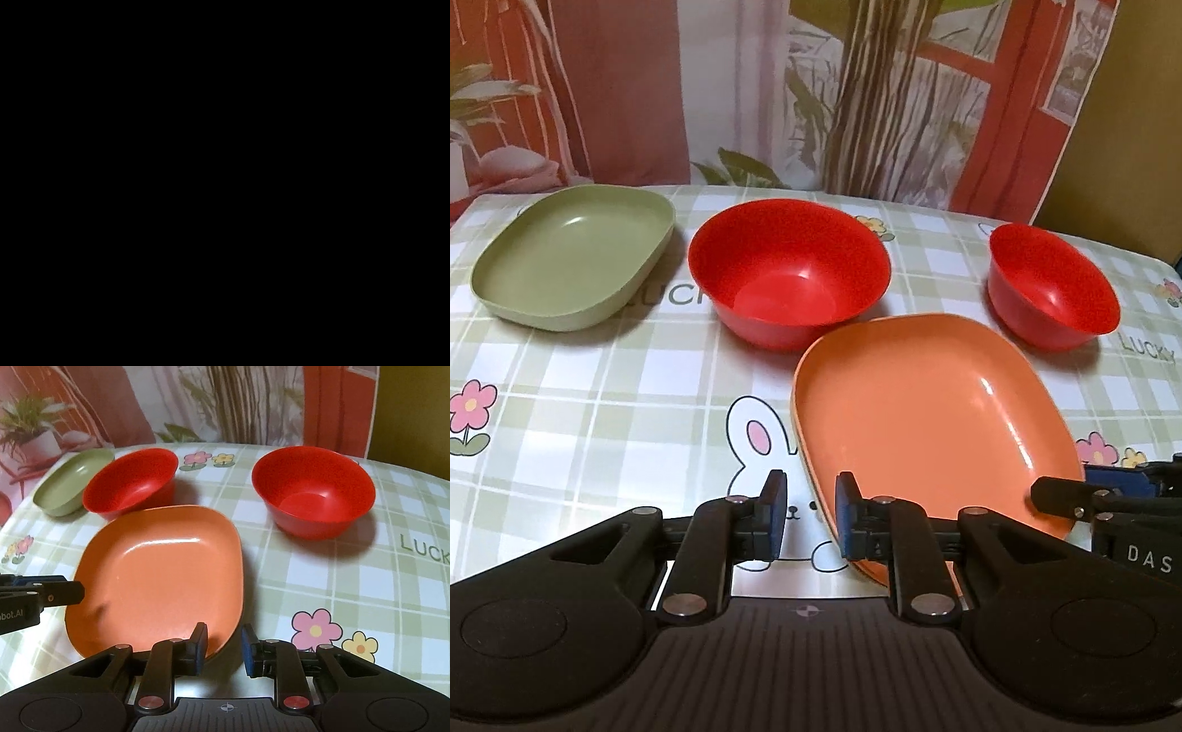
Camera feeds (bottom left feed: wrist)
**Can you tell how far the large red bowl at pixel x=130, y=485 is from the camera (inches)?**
11.9 inches

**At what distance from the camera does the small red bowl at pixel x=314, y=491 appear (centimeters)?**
26.1 centimeters

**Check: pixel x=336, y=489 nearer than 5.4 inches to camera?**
nope

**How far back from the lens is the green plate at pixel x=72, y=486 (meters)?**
0.359 meters

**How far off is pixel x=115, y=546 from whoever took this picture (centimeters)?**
21.5 centimeters

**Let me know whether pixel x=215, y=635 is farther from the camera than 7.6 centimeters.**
yep

